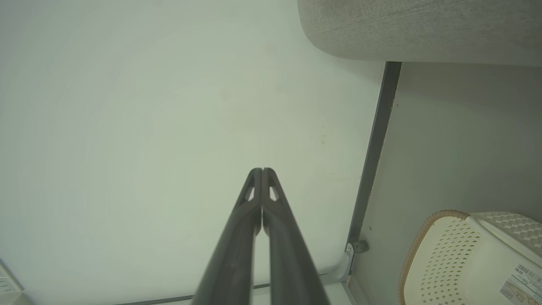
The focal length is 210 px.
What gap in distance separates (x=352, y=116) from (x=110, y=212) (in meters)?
0.806

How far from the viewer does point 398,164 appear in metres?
0.634

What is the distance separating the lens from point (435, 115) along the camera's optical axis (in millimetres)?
497

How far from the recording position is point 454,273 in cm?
45.6

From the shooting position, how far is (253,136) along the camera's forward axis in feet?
1.992

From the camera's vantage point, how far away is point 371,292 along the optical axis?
0.838 m

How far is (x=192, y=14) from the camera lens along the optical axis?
44.5cm

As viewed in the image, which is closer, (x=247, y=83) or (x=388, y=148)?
(x=247, y=83)

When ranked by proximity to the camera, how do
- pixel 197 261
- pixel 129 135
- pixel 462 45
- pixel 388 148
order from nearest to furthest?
pixel 462 45 → pixel 129 135 → pixel 388 148 → pixel 197 261

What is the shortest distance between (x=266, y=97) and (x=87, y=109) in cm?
44.6

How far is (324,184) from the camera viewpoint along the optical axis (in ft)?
2.411

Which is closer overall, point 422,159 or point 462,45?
point 462,45

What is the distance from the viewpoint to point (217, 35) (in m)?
0.472

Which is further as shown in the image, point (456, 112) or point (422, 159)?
point (422, 159)

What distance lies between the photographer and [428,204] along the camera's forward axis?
1.782 ft

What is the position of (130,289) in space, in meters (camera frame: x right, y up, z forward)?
(-0.580, -0.507, 0.825)

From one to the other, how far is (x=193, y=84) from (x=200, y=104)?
5.0cm

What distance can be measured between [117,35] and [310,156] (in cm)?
57.5

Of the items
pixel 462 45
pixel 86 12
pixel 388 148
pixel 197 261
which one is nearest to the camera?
pixel 462 45

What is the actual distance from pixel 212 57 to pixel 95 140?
0.376 m

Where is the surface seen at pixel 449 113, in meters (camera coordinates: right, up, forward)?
(0.408, 0.121, 0.463)

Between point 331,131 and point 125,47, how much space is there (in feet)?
1.859

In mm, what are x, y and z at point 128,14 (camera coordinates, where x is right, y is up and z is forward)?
(-303, 321, 424)
